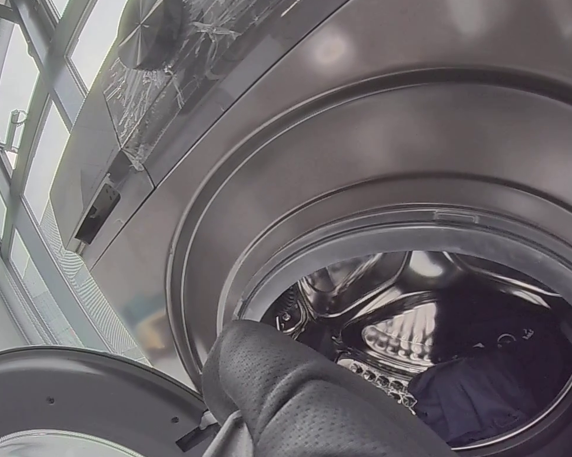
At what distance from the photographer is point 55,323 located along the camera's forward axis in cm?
253.3

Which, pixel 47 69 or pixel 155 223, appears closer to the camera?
pixel 155 223

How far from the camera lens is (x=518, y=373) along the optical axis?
30.1 centimetres

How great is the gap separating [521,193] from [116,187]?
0.927ft

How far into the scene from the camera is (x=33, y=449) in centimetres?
19.6

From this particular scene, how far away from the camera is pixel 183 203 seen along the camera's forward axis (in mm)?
216

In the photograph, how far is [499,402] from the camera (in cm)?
29.0

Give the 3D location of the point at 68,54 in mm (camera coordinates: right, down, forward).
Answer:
(-1152, -973, 1296)

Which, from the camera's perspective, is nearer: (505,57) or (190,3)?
(505,57)

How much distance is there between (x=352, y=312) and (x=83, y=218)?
456 mm

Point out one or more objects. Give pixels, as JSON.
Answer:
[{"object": "cloth", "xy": [351, 437]}]

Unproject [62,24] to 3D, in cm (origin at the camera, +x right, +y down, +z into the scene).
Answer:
(-114.5, -111.3, 119.6)

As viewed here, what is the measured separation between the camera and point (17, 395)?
0.20 meters

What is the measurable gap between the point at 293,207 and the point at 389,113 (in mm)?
78

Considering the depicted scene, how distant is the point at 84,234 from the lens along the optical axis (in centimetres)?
29.6

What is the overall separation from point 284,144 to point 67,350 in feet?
0.95

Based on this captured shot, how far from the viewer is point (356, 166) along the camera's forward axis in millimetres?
162

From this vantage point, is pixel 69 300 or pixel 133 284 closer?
pixel 133 284
